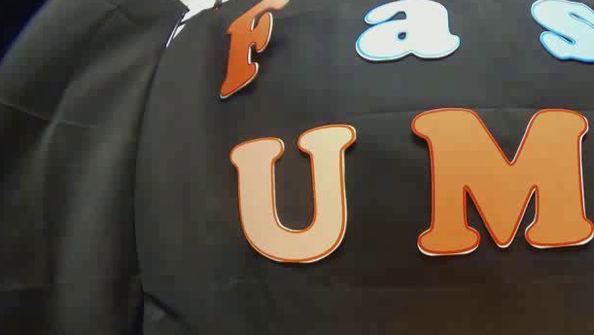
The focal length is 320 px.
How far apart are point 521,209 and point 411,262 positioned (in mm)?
267

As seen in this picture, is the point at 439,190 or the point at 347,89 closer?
the point at 439,190

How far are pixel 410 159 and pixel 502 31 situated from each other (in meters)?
0.44

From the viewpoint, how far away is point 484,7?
0.61 m

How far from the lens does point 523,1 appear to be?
1.869 feet

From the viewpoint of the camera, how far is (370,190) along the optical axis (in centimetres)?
64.5

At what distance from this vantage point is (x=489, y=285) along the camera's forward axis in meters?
0.50

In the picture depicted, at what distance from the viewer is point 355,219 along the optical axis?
0.64 meters

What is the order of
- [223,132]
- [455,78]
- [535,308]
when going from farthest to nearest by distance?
[223,132]
[455,78]
[535,308]

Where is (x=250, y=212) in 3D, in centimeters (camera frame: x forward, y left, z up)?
(74.3, 11.6, -11.6)

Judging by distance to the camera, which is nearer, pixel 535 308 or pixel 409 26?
pixel 535 308

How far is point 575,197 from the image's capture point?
17.70 inches

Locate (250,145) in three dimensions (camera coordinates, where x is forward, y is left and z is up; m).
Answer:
(0.785, 0.121, 0.064)

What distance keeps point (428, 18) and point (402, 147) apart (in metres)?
0.40

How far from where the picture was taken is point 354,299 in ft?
1.99

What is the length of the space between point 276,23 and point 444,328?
3.369ft

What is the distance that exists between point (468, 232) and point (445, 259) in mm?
81

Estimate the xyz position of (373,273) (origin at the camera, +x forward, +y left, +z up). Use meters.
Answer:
(0.605, -0.154, -0.252)

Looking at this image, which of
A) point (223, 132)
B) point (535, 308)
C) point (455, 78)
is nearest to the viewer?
point (535, 308)

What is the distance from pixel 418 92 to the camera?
65.3cm

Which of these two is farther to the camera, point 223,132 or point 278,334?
point 223,132

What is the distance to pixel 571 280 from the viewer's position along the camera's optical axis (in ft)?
1.39

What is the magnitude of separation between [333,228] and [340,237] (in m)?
0.03
